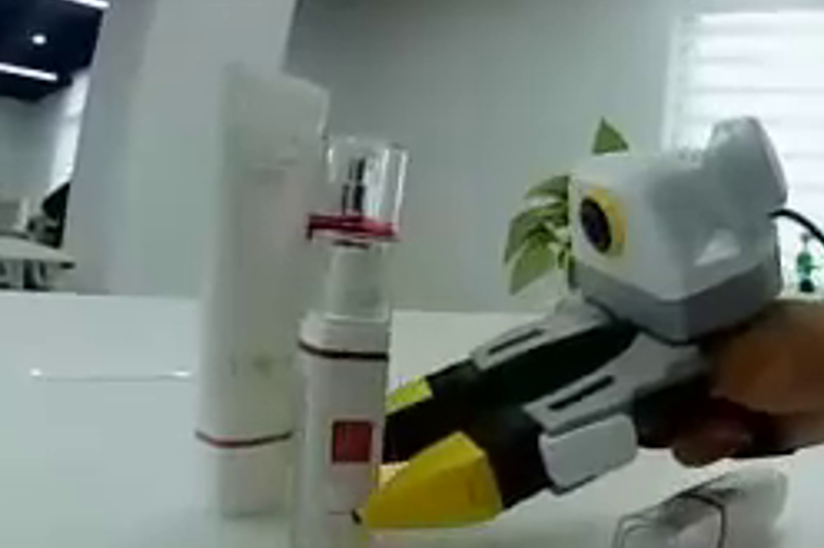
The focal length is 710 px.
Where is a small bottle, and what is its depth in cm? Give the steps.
Position in the image: (330, 499)
Edge pixels: (302, 354), (388, 361)
Size in pixels = √((388 - 302)² + (361 - 354)²) = 86 px
Physical size ≈ 2.9 cm
Distance from the camera = focal length × physical size / size in pixels = 710 × 2.9 / 86 = 23.9 cm
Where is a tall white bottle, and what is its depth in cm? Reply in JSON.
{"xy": [270, 111], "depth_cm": 26.5}
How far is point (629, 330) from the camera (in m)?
0.282
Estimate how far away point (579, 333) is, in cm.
28.7
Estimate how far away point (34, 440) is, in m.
0.294
